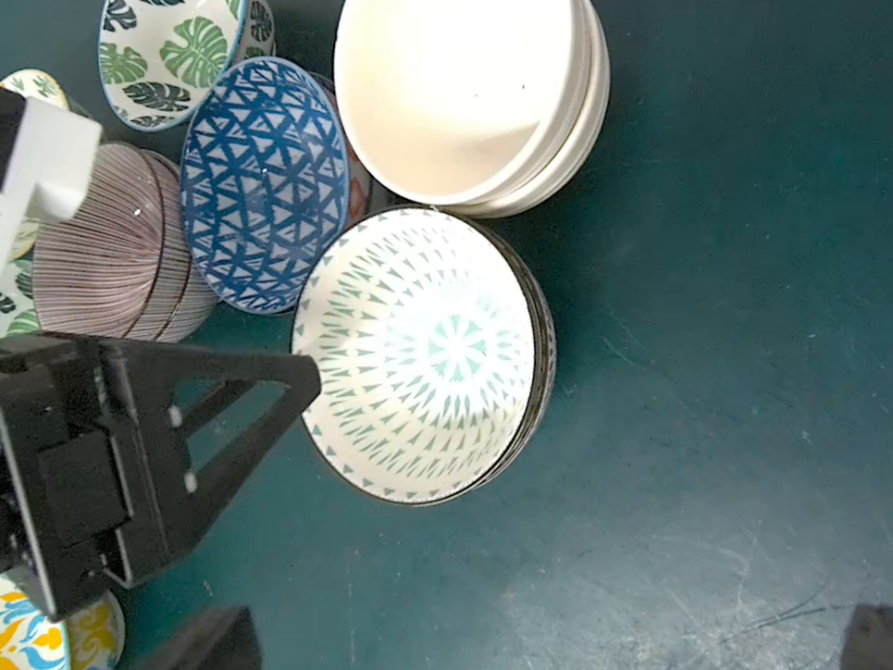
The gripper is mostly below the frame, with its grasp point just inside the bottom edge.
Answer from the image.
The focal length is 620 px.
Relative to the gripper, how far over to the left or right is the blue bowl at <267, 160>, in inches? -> 6.0 inches to the left
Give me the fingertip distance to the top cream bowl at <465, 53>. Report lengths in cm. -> approximately 26.9 centimetres
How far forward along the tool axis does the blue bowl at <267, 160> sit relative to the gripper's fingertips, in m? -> approximately 0.290 metres
